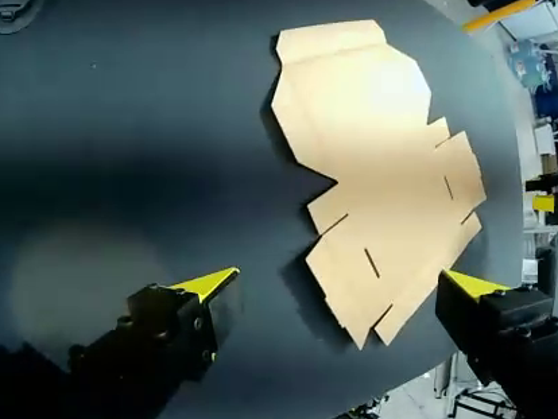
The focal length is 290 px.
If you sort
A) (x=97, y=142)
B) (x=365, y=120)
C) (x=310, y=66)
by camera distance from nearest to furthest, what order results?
(x=97, y=142), (x=310, y=66), (x=365, y=120)

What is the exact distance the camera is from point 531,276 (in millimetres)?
968

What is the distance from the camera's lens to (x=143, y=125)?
22.3 centimetres

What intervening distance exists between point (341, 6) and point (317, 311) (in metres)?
0.388

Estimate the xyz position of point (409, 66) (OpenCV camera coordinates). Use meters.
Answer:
(0.190, -0.215, 0.356)

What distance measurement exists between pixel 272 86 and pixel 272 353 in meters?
0.272

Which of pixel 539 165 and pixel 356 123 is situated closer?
pixel 356 123

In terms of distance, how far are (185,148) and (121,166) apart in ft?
0.197

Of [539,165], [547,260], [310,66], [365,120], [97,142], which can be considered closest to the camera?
[97,142]

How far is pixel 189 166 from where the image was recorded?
0.241m

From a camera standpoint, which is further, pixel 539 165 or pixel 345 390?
pixel 539 165

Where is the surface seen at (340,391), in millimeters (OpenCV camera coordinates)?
(62, 231, 300)

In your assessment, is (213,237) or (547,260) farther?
(547,260)

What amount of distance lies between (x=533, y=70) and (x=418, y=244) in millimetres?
3700

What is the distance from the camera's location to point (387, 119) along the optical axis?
0.331m

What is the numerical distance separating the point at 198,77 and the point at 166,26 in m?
0.069

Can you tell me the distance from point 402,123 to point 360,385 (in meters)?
0.360

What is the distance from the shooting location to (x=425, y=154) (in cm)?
36.1

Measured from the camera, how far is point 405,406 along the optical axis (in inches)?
54.93

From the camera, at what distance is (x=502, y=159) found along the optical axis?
0.487 meters

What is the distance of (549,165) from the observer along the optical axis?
2.532 metres

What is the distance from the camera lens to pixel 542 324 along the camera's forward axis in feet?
0.170

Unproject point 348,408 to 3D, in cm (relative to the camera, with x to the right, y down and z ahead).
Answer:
(7.3, 27.1, 30.5)
